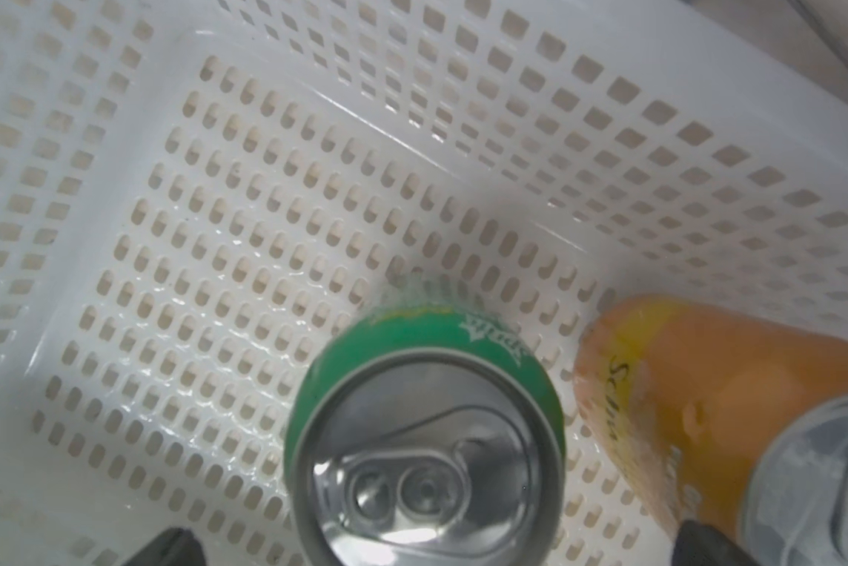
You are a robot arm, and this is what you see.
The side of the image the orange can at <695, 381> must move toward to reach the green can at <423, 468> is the left.
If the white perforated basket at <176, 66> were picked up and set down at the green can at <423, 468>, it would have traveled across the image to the right.
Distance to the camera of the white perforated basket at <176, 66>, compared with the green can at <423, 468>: farther.
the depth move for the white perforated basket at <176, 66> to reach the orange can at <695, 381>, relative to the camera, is closer
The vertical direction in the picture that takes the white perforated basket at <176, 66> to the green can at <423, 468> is down.
